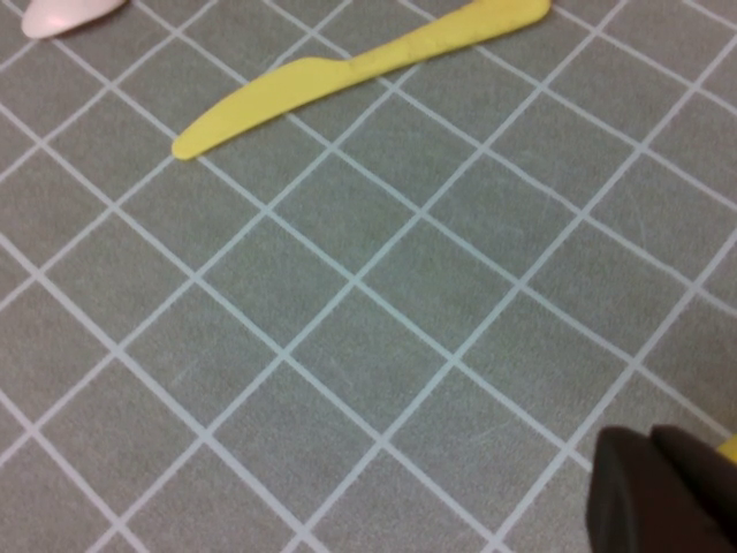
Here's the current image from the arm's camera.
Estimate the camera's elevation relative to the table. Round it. 25 centimeters
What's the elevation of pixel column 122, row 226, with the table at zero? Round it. 0 centimeters
